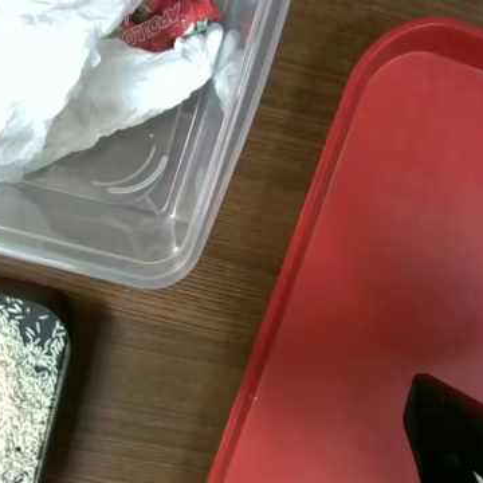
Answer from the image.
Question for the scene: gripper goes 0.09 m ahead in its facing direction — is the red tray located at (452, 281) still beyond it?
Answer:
Yep.
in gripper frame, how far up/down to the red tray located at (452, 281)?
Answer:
Down by 0.069 m.
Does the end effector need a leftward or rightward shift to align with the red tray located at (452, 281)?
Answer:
Right.
